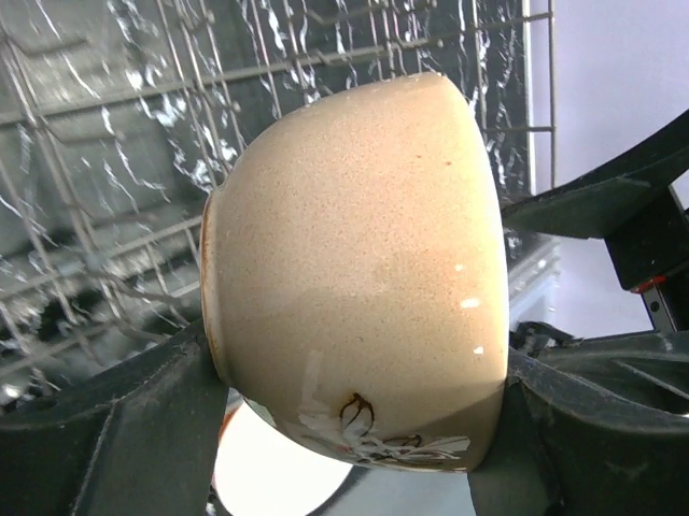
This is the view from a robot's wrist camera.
the spot at pixel (42,314) or the spot at pixel (421,103) nearer camera = the spot at pixel (421,103)
the spot at pixel (110,461) distance from the spot at pixel (254,231) = 5.2 centimeters
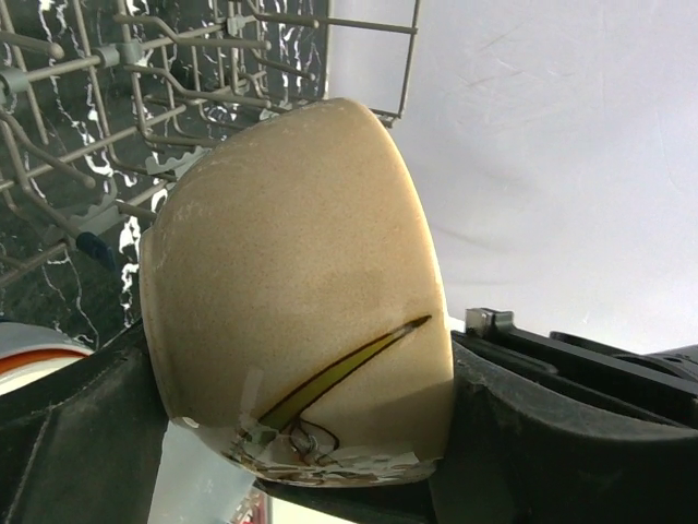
the spot at pixel (527,314) or the spot at pixel (240,453) nearer camera = the spot at pixel (240,453)
the spot at pixel (489,442) distance from the spot at pixel (527,314) = 73.9 centimeters
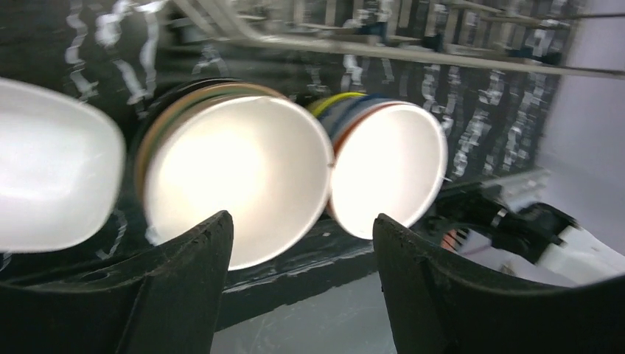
the spot at pixel (141,44) or the spot at pixel (373,60) nearer camera = the spot at pixel (141,44)
the spot at pixel (271,234) distance from the spot at pixel (312,263) = 21.3 centimeters
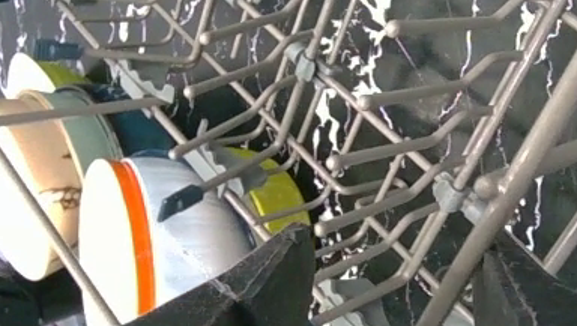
the spot at pixel (371,181) or the spot at pixel (30,239) nearer camera = the spot at pixel (371,181)
the spot at pixel (245,41) distance from the spot at pixel (379,164) = 12.9 centimeters
